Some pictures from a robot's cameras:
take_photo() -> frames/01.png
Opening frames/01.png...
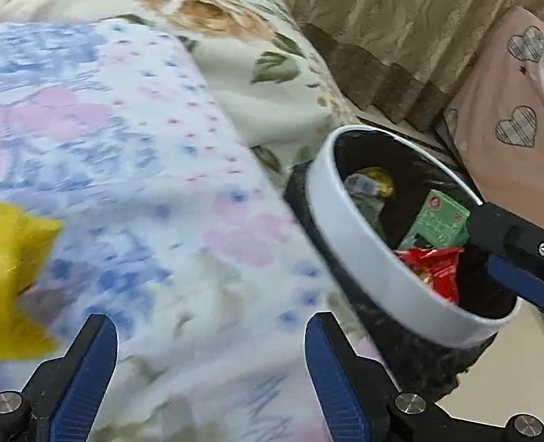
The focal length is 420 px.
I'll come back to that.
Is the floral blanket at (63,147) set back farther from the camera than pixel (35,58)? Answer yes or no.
no

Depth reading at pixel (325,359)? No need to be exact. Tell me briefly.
Pixel (325,359) sits about 106 mm away.

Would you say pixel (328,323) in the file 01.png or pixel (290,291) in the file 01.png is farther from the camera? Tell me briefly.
It's pixel (290,291) in the file 01.png.

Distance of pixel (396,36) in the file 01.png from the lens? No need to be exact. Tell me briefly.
Close to 1664 mm.

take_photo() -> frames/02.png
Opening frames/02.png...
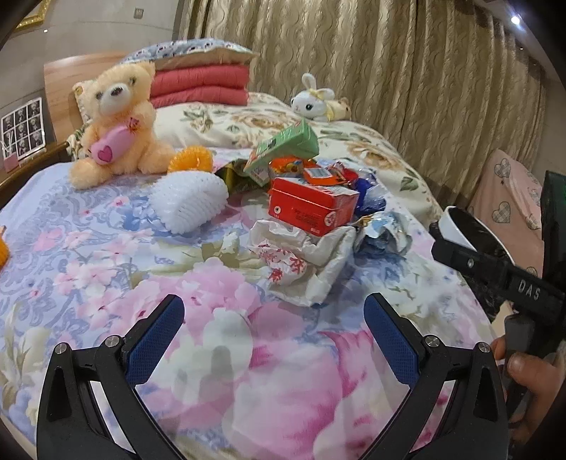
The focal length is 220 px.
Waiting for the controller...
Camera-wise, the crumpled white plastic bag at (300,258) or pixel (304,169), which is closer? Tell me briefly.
That would be the crumpled white plastic bag at (300,258).

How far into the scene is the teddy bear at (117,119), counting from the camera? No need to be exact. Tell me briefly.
241 mm, roughly.

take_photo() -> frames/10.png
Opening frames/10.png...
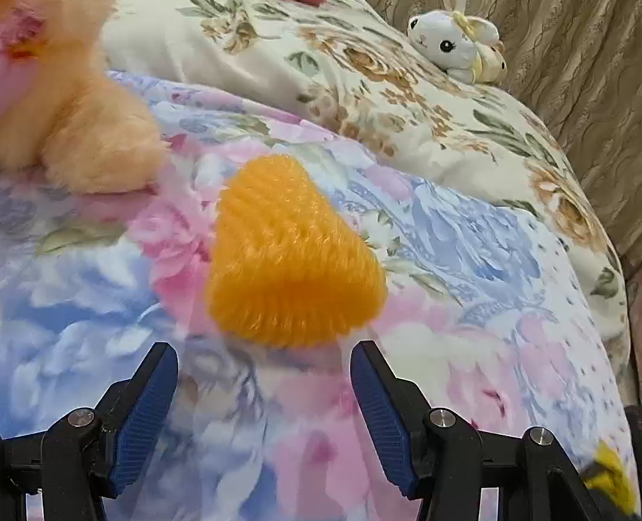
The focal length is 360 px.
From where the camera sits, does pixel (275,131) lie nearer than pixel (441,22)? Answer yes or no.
yes

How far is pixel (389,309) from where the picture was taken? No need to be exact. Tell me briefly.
I'd say 190 mm.

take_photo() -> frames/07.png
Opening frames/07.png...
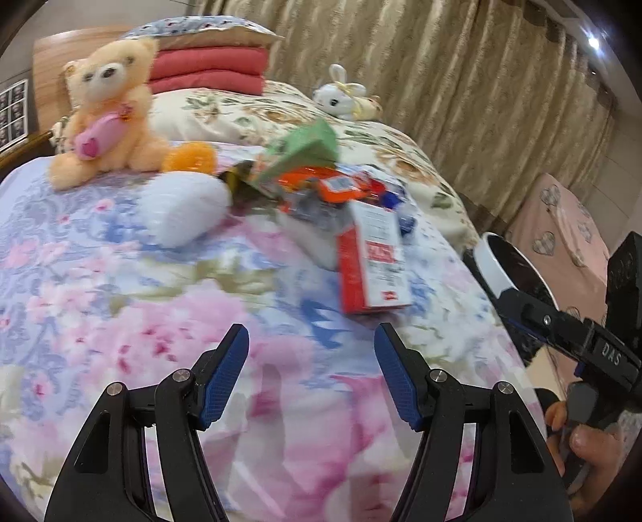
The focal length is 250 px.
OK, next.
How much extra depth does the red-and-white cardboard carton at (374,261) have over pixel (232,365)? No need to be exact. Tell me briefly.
Approximately 82 mm.

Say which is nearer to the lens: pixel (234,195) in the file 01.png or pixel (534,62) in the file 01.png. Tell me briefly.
Going with pixel (234,195) in the file 01.png.

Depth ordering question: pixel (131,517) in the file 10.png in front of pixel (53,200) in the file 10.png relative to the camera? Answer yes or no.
yes

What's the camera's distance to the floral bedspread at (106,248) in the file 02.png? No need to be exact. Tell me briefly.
Approximately 179 mm.

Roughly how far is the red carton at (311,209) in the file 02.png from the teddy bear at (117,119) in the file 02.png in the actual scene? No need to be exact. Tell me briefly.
My estimate is 323 mm.

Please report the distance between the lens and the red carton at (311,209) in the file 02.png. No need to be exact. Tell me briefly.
About 151 mm from the camera.

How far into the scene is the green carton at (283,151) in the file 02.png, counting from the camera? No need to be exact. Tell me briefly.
Estimated at 215 mm.

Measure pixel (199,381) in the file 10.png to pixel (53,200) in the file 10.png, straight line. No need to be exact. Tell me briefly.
approx 123 mm

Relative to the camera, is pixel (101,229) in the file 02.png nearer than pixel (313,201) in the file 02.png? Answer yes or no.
no

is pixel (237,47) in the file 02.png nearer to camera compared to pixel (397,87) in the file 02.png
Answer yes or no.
yes

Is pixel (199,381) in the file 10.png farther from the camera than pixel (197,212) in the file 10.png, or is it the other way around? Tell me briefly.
Probably pixel (197,212) in the file 10.png.

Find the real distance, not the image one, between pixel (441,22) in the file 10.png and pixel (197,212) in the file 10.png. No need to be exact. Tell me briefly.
Roughly 662 mm in a straight line.

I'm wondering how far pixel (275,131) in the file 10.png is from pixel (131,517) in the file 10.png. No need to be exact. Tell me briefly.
About 266 mm apart.

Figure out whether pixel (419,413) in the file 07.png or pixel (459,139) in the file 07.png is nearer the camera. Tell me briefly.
Pixel (419,413) in the file 07.png is nearer.

